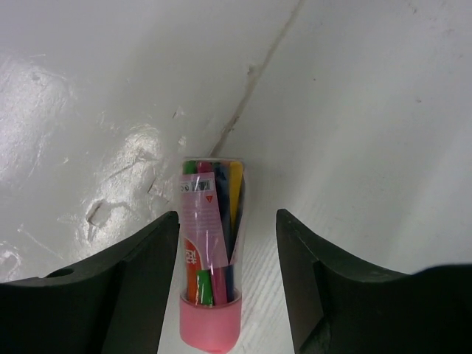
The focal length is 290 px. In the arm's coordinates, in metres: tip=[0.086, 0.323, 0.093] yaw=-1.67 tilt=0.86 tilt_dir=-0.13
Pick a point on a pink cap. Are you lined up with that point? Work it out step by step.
Pink cap: pixel (211, 324)
Spot straight below the gripper: (227, 211)
Gap right in the picture ≈ -0.010 m
Gap up in the picture ≈ -0.069 m
Picture right, in the arm's axes = (cos(yaw), sin(yaw)) = (cos(-1.67), sin(-1.67)) = (-0.099, -0.995)
Picture up, in the arm's axes = (-sin(yaw), cos(yaw)) = (0.995, -0.099)
Move = gap right * picture right + gap up * picture up = -0.010 * (-0.099, -0.995) + (-0.069) * (0.995, -0.099) = (-0.068, 0.017) m
Target = tip + move = (0.086, 0.323) + (-0.068, 0.017) = (0.018, 0.340) m
Length of the move = sqrt((-0.068)^2 + 0.017^2) = 0.070 m
Lined up (within 0.02 m)? 0.070 >= 0.02, so no
